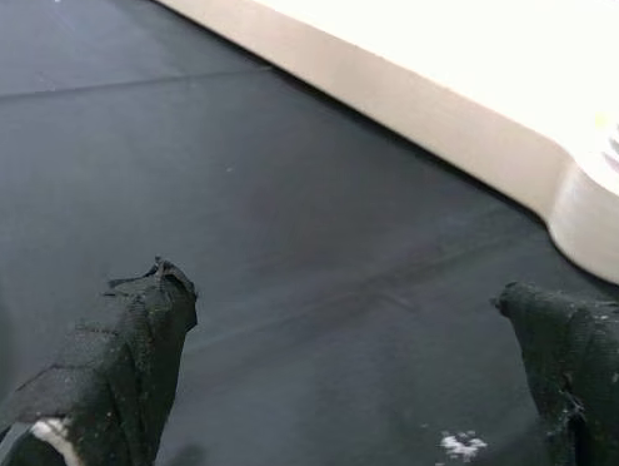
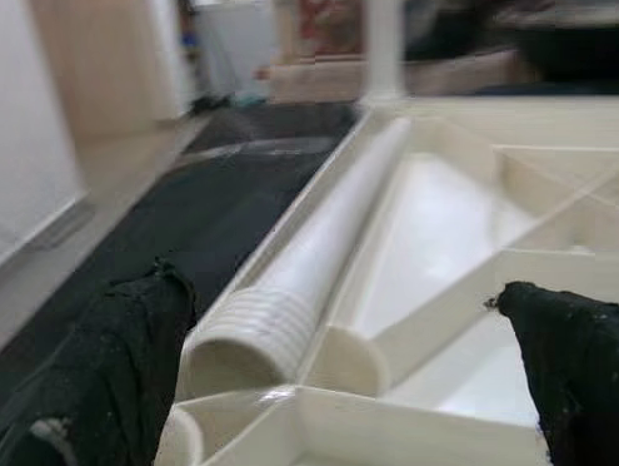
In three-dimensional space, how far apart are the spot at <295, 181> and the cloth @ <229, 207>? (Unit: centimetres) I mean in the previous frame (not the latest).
3.8 cm
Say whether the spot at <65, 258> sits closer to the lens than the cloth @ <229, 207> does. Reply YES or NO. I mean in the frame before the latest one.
YES
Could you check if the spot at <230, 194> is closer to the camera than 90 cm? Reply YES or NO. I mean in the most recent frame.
YES
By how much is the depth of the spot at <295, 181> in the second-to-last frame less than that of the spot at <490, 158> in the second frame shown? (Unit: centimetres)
10.9 cm
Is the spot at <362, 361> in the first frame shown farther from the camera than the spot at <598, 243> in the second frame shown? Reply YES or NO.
NO
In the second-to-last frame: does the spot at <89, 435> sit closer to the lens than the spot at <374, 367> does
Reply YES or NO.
YES
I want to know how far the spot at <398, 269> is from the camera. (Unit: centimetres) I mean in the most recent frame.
26.9 cm
